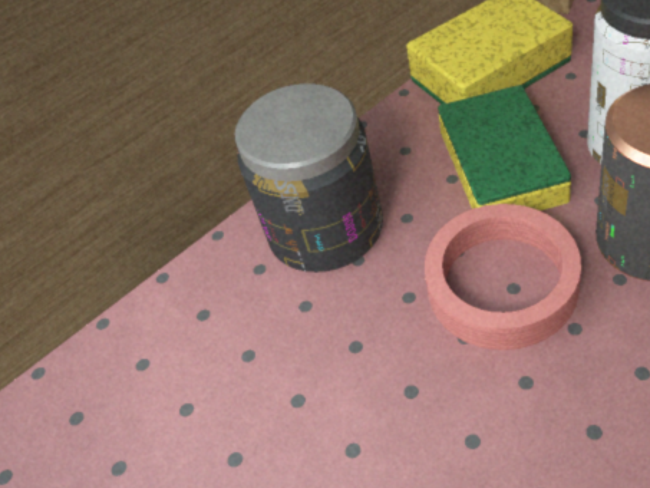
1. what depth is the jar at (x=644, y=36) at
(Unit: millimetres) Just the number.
471
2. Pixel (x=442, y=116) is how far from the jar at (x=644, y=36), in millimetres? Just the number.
170
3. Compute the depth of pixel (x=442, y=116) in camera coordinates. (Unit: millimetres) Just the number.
600
